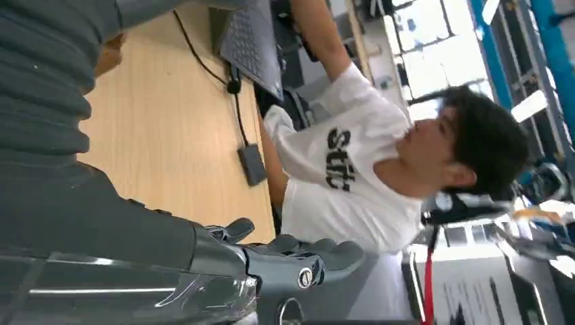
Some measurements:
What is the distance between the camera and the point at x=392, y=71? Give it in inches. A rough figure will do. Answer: The point at x=392, y=71 sits about 107 in away.
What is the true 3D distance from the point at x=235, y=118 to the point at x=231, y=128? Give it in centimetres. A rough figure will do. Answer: Straight line: 3 cm.
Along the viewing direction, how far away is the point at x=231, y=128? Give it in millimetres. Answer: It's about 508 mm away.
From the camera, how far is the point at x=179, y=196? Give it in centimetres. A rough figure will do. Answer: Roughly 37 cm.
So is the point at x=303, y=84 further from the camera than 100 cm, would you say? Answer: yep
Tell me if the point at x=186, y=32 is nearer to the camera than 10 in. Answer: nope
